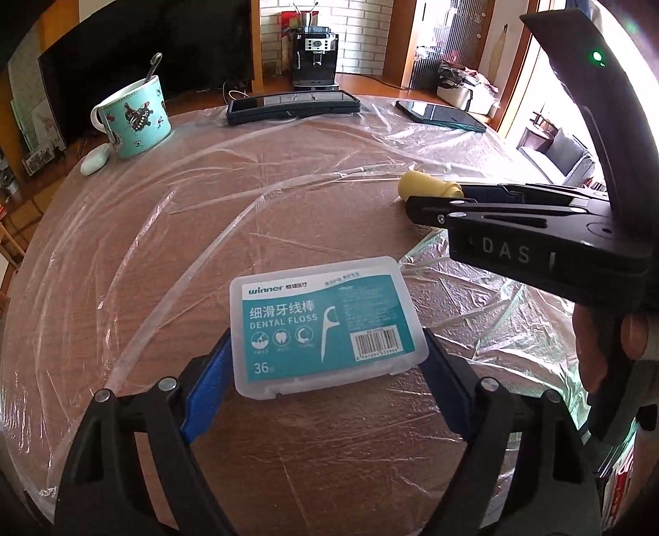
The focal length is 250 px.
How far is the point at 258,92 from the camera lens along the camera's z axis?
3.309 feet

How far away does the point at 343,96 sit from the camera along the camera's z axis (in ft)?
0.880

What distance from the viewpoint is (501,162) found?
0.251 metres

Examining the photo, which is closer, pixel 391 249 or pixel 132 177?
pixel 391 249

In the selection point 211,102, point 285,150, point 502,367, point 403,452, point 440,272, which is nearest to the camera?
point 403,452

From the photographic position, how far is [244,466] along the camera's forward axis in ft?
0.278

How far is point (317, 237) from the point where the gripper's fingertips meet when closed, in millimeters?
61

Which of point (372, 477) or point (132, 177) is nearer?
point (372, 477)

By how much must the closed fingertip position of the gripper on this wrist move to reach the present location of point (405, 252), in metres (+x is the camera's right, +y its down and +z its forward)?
(0.049, -0.045, 0.025)

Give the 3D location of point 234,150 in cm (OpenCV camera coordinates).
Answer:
(-8.7, -11.0, 20.7)

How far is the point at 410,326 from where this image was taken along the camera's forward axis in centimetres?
10.1

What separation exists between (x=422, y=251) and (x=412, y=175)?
0.189 ft

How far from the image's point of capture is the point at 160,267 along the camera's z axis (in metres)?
0.137

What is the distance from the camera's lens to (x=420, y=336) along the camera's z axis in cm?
9.9

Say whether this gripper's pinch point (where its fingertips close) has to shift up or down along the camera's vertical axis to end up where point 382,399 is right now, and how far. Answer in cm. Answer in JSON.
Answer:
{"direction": "down", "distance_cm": 2.7}

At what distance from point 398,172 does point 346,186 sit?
0.176 ft

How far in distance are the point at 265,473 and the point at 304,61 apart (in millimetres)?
1359

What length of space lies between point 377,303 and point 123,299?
152 mm

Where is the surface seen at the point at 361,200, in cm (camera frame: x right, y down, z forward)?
(2.4, -5.0, 17.8)

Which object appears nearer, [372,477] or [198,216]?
[372,477]

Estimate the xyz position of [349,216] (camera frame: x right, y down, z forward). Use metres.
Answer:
(0.015, -0.035, 0.168)

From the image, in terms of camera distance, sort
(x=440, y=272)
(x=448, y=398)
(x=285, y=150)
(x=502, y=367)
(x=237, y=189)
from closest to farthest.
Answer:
(x=448, y=398)
(x=502, y=367)
(x=440, y=272)
(x=237, y=189)
(x=285, y=150)

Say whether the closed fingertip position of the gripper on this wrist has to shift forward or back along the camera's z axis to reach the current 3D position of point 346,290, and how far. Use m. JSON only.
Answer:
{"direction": "back", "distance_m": 0.022}

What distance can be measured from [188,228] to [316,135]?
0.152 m

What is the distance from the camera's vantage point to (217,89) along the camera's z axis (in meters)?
0.999

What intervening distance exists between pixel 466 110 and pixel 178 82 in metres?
1.612

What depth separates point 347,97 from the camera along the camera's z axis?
267 millimetres
